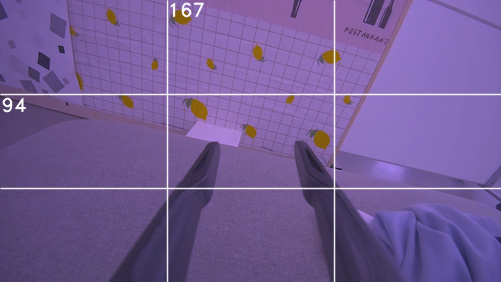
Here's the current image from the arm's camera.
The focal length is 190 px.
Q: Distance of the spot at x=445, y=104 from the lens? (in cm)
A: Looks like 94.5 cm.
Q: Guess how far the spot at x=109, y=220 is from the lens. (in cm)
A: 19.8 cm, roughly.
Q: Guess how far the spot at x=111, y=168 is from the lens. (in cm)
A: Maybe 26.5 cm.
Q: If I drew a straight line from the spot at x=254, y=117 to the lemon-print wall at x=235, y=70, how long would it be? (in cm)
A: approx 22.1 cm
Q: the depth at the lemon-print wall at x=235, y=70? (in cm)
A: Depth: 78.2 cm.
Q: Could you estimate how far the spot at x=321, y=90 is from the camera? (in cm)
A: Close to 79.3 cm.
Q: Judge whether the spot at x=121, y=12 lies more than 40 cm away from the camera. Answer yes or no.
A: yes
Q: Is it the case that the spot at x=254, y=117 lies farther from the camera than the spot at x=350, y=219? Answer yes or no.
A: yes
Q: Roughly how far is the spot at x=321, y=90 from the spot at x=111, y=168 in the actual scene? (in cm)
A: Straight line: 76.1 cm.
